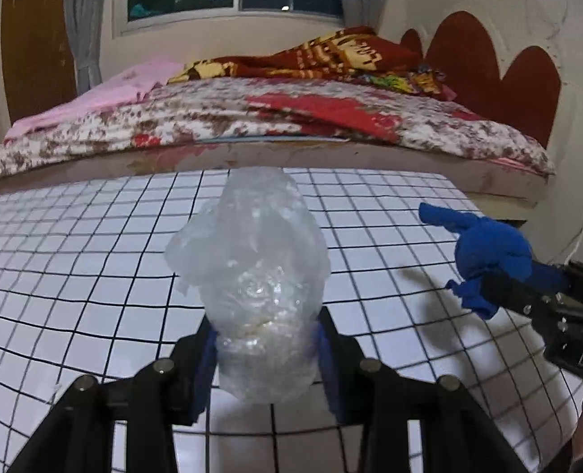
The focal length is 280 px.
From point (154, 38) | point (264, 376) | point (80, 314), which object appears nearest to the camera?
point (264, 376)

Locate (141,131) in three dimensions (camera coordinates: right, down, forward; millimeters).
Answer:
(-282, -203, 440)

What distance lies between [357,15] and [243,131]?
5.588 ft

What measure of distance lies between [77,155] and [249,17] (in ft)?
5.40

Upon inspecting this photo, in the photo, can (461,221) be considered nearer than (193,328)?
Yes

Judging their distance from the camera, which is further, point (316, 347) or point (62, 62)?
point (62, 62)

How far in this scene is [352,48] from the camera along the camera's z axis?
115.3 cm

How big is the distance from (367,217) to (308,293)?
0.956ft

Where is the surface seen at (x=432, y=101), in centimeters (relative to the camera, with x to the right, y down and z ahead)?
(65.8, -61.4, 103.3)

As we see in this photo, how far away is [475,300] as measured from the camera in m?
0.14

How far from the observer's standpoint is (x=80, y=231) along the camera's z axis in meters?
0.29

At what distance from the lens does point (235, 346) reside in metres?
0.09

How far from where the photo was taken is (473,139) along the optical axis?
1.889 feet

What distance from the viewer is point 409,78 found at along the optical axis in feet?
3.65

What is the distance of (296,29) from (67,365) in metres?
2.05

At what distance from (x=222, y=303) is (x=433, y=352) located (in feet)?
0.68

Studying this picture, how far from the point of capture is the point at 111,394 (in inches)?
2.28

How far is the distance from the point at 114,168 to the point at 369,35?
1540 millimetres

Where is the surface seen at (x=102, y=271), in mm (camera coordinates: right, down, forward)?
(-207, 38, 248)

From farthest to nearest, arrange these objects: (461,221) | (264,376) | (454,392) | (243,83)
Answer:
(243,83) > (461,221) > (264,376) > (454,392)

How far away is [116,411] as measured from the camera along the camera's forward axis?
0.181ft

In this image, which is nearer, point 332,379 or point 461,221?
point 332,379

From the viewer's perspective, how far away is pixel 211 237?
0.278 feet
